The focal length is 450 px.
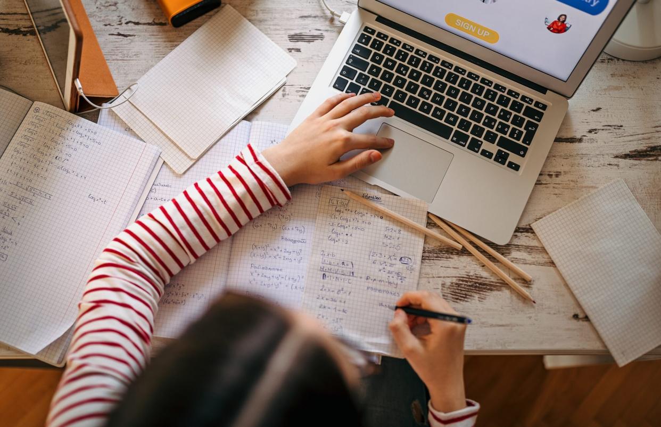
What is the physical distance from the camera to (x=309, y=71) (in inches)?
32.3

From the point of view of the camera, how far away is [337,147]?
72 cm

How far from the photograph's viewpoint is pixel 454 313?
691 millimetres

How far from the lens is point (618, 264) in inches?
28.1

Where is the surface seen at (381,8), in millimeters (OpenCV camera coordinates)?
(90, -362, 792)

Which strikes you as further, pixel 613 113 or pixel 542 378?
pixel 542 378

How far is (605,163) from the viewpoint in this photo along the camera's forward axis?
2.55ft

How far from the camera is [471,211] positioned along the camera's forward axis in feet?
2.40

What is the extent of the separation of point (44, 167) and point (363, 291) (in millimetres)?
550

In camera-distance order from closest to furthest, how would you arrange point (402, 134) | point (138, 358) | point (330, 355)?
point (330, 355), point (138, 358), point (402, 134)

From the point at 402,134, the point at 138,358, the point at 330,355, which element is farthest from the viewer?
the point at 402,134

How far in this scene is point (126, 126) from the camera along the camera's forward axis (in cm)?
77

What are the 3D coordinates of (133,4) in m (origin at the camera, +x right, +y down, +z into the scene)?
(-0.37, -0.39, 0.84)

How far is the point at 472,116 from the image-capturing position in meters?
0.77

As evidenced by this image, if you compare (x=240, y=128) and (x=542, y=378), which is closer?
(x=240, y=128)

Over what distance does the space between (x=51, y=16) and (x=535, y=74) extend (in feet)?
2.57

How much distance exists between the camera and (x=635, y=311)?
27.2 inches

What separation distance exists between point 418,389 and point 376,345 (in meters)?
0.21

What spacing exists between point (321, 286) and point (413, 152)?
27 cm

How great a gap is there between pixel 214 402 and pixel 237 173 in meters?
0.37

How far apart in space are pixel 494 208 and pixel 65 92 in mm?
729

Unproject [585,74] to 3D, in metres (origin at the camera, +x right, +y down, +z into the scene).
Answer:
(0.40, -0.22, 0.71)

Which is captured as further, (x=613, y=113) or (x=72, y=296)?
(x=613, y=113)
